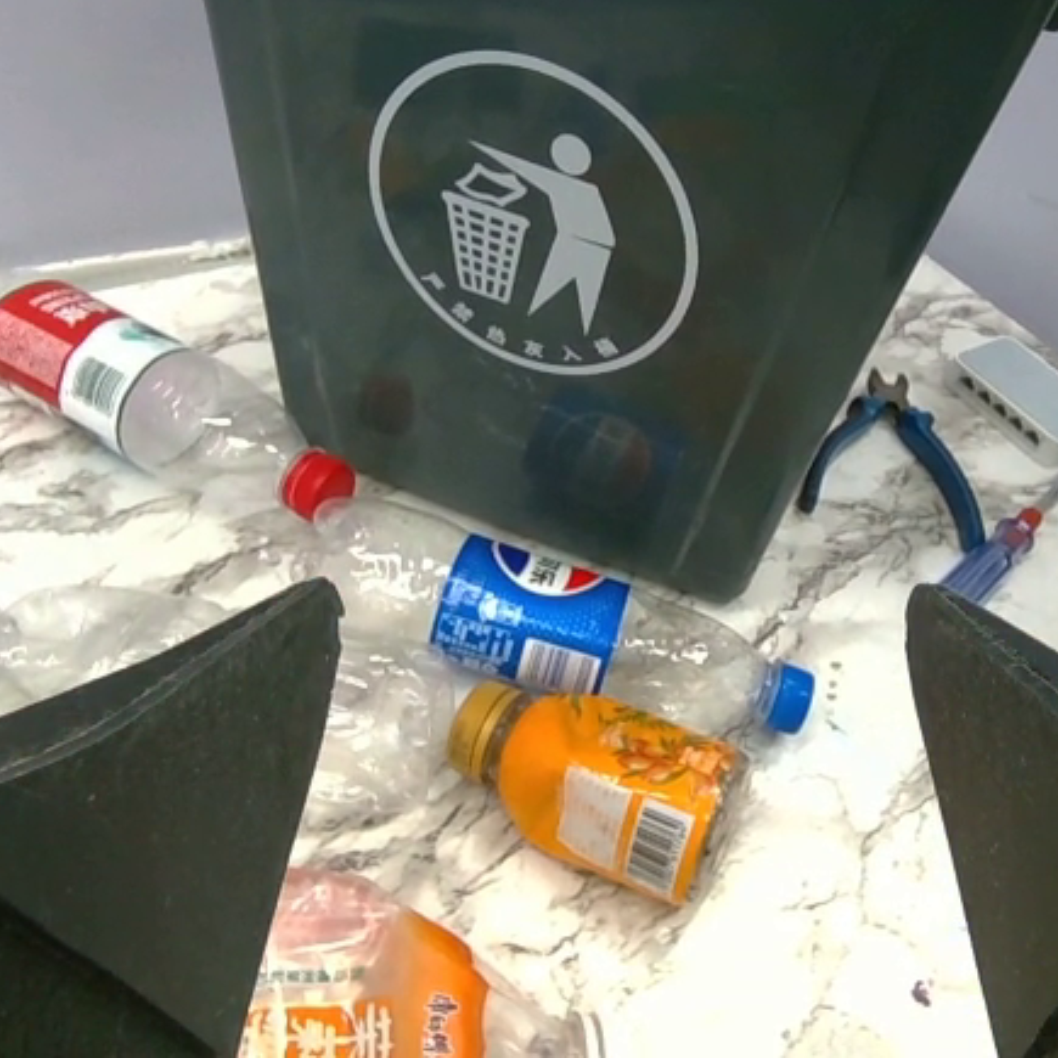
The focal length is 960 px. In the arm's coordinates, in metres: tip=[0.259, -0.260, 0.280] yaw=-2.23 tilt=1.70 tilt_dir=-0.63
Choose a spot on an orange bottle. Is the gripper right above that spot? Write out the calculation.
Orange bottle: at (597, 784)
Spot straight below the gripper: below the image
Error right in the image ≈ 0.025 m
Error up in the image ≈ 0.087 m
Image right, in the arm's axes = (cos(yaw), sin(yaw)) = (cos(-2.23), sin(-2.23)) = (-0.612, -0.790)
Image up, in the arm's axes = (-sin(yaw), cos(yaw)) = (0.790, -0.612)
Move = error right * image right + error up * image up = 0.025 * (-0.612, -0.790) + 0.087 * (0.790, -0.612) = (0.053, -0.073) m
Goal = tip + move = (0.259, -0.260) + (0.053, -0.073) = (0.312, -0.333) m
Length of the move = sqrt(0.053^2 + (-0.073)^2) = 0.090 m
Lined up (within 0.02 m)? 0.090 >= 0.02, so no
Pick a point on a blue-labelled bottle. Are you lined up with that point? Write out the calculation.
Blue-labelled bottle: at (536, 614)
Spot straight below the gripper: below the image
Error right in the image ≈ -0.006 m
Error up in the image ≈ 0.165 m
Image right, in the arm's axes = (cos(yaw), sin(yaw)) = (cos(-2.23), sin(-2.23)) = (-0.612, -0.790)
Image up, in the arm's axes = (-sin(yaw), cos(yaw)) = (0.790, -0.612)
Move = error right * image right + error up * image up = -0.006 * (-0.612, -0.790) + 0.165 * (0.790, -0.612) = (0.134, -0.096) m
Goal = tip + move = (0.259, -0.260) + (0.134, -0.096) = (0.393, -0.356) m
Length of the move = sqrt(0.134^2 + (-0.096)^2) = 0.165 m
Lined up (within 0.02 m)? 0.165 >= 0.02, so no
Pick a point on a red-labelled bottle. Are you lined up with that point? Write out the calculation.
Red-labelled bottle: at (86, 351)
Spot straight below the gripper: below the image
Error right in the image ≈ -0.235 m
Error up in the image ≈ 0.277 m
Image right, in the arm's axes = (cos(yaw), sin(yaw)) = (cos(-2.23), sin(-2.23)) = (-0.612, -0.790)
Image up, in the arm's axes = (-sin(yaw), cos(yaw)) = (0.790, -0.612)
Move = error right * image right + error up * image up = -0.235 * (-0.612, -0.790) + 0.277 * (0.790, -0.612) = (0.363, 0.016) m
Goal = tip + move = (0.259, -0.260) + (0.363, 0.016) = (0.622, -0.244) m
Length of the move = sqrt(0.363^2 + 0.016^2) = 0.363 m
Lined up (within 0.02 m)? 0.363 >= 0.02, so no
